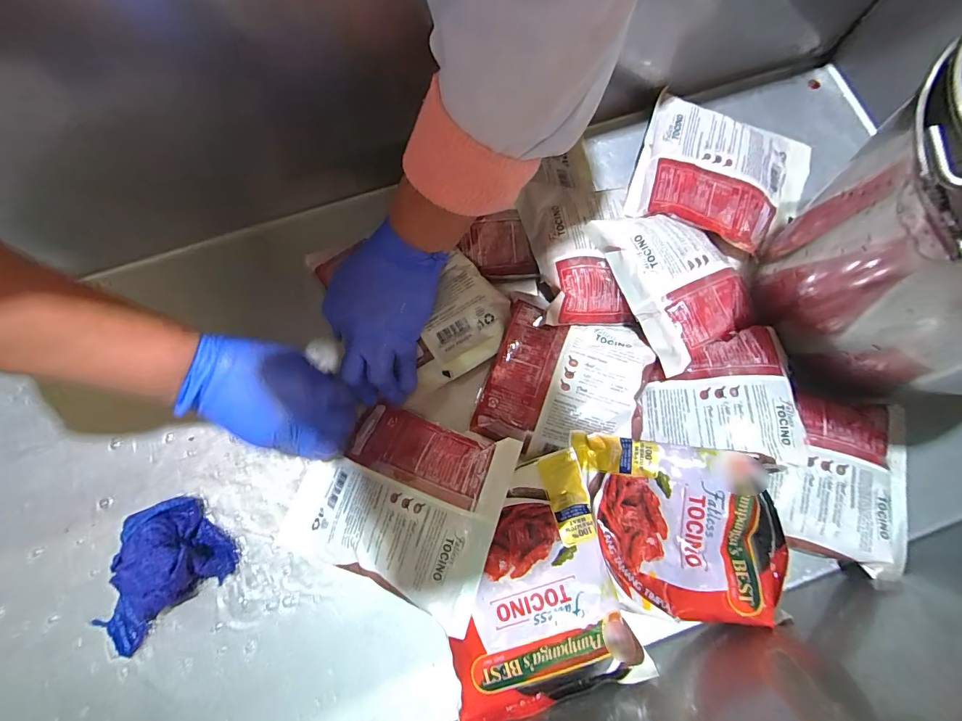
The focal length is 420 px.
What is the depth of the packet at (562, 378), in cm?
35.3
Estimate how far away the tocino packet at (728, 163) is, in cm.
40.7
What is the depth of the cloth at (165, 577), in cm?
32.9
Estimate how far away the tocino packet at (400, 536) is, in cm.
34.1
